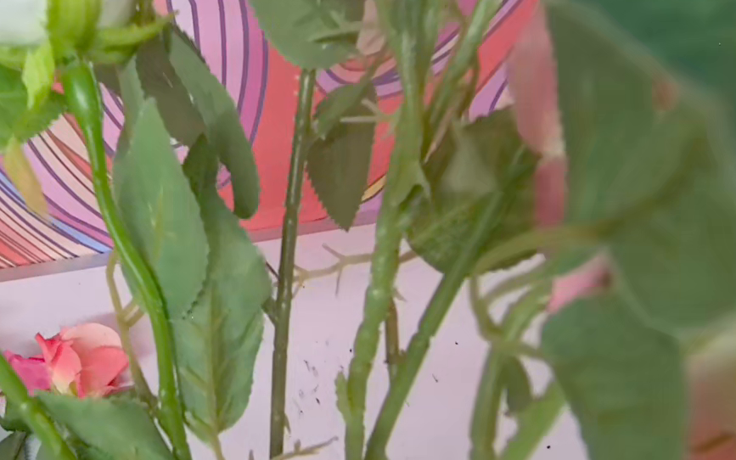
farther from camera (the spot at (2, 423) vs the spot at (188, 210)): spot at (2, 423)
measured depth of the spot at (165, 154) (cm): 12
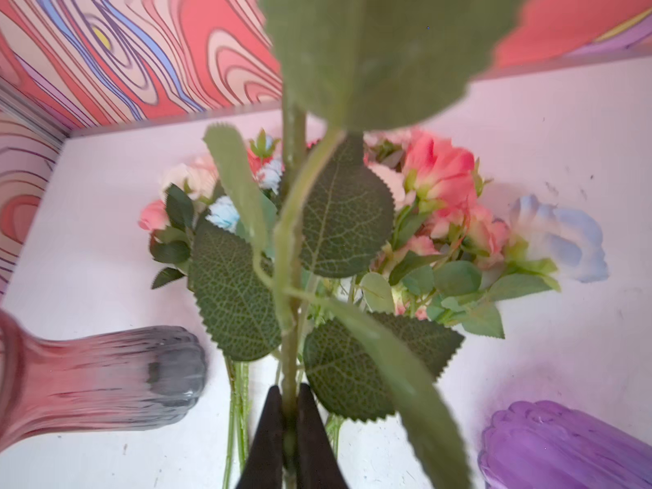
farther from camera (the spot at (572, 295) vs the spot at (530, 133)): spot at (530, 133)
measured depth of the spot at (600, 418) (cm): 27
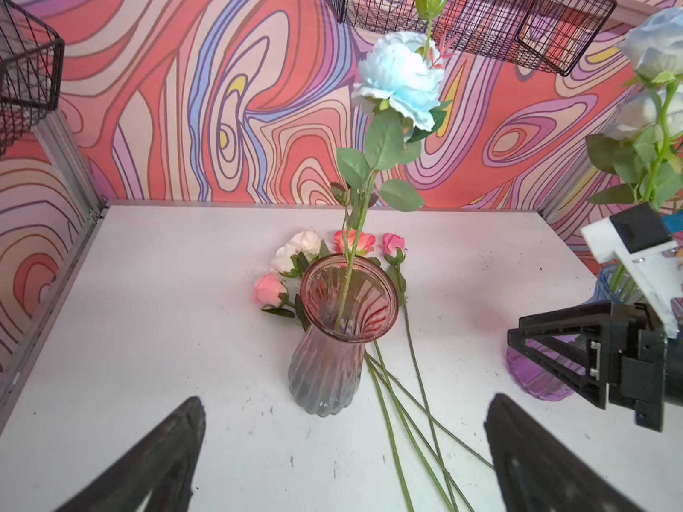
farther from camera (the spot at (445, 344) vs the spot at (203, 362)): spot at (445, 344)
measured depth of the spot at (520, 231) (cm): 78
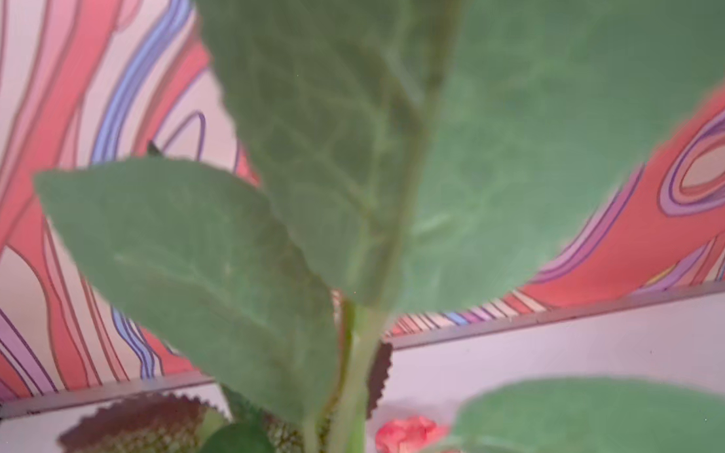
farther from camera (the spot at (551, 253) vs the spot at (166, 33)): spot at (166, 33)
measured depth of the spot at (44, 97) (cm): 37
